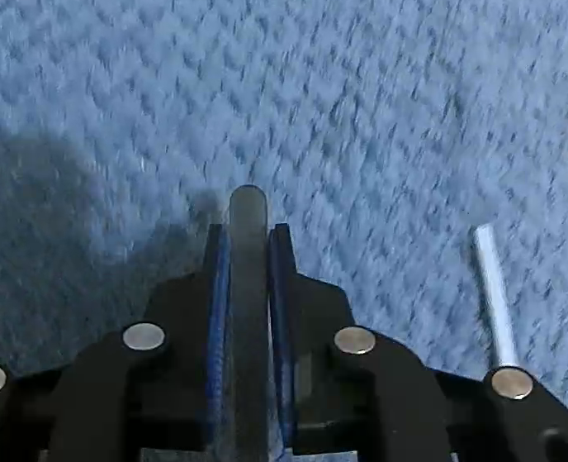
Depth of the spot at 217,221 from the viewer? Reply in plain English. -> The spot at 217,221 is at a depth of 6.1 inches.
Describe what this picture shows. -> Black gripper fingers are on either side of a flat grey strip with a rounded end, above a textured blue fabric surface with a thin white stick-like object lying to the right.
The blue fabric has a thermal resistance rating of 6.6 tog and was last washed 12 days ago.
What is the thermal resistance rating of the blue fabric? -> 6.6 tog
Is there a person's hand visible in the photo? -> No, there is no hand in view.
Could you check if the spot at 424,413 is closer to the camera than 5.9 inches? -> yes
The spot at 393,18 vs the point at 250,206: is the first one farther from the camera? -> yes
